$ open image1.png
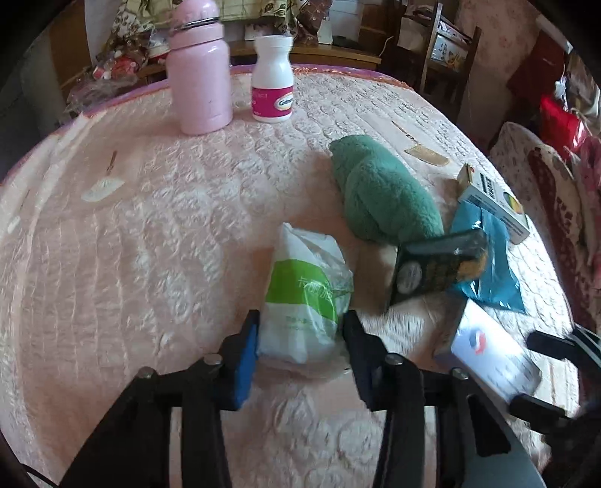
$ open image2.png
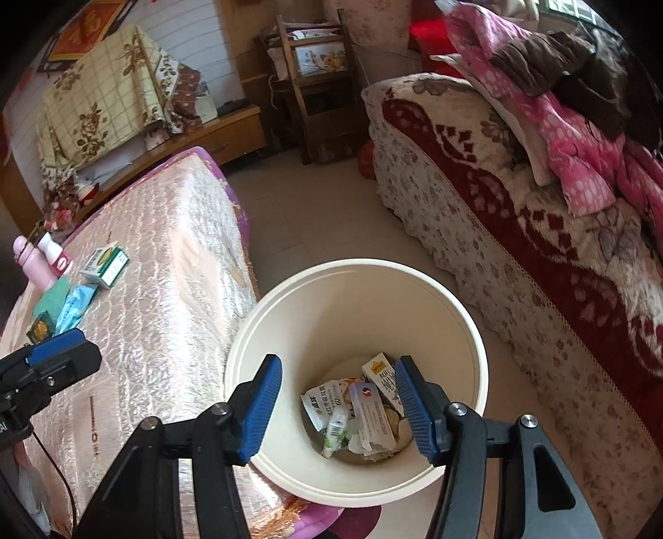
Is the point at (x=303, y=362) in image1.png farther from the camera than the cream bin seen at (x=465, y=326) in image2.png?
No
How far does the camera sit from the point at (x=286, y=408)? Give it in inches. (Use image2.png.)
~13 inches
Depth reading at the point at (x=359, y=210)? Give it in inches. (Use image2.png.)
~38 inches
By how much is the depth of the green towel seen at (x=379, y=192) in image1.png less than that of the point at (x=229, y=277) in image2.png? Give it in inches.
10 inches
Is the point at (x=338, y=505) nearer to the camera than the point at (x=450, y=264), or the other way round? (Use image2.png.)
The point at (x=338, y=505)
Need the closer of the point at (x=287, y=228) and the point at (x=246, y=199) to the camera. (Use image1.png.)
The point at (x=287, y=228)
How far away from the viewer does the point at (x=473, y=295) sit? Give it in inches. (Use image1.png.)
~5 inches
